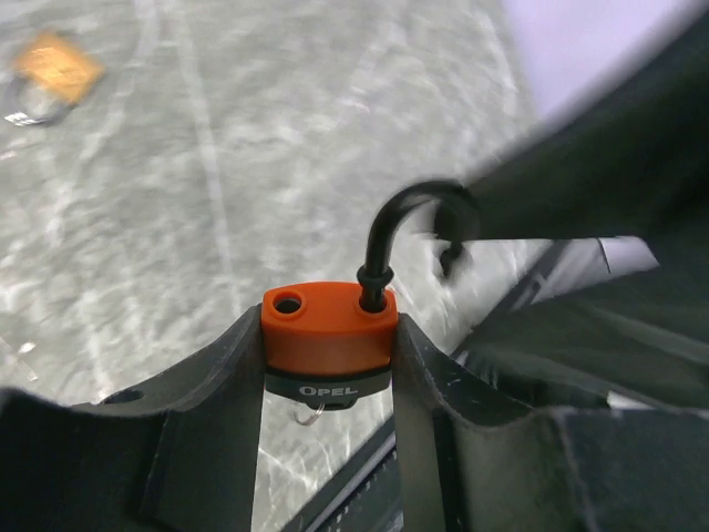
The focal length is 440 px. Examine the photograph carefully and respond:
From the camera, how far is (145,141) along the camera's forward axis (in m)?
0.310

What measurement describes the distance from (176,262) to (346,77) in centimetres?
22.8

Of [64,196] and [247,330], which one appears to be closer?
[247,330]

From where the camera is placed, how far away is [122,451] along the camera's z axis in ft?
0.165

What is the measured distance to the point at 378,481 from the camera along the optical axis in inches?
17.59

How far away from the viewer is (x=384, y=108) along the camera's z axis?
42.9cm

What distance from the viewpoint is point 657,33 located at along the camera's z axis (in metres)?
0.467

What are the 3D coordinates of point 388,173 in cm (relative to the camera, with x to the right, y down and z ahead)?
(3.5, -9.6, 43.6)

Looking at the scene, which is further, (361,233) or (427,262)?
(427,262)

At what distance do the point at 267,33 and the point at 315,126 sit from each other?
0.083 m

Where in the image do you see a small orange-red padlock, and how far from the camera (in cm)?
[329,324], 12.8 cm

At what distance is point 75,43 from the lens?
28.3cm

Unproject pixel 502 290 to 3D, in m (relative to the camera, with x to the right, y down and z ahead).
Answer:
(0.190, 0.028, 0.551)

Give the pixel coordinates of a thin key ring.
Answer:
(315, 416)

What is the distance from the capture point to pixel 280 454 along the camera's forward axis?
0.384 meters

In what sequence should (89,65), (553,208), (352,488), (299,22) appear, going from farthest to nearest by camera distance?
(352,488), (299,22), (89,65), (553,208)

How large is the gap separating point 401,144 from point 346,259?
0.443 feet

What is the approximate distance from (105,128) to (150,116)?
0.101 feet

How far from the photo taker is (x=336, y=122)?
39.9cm
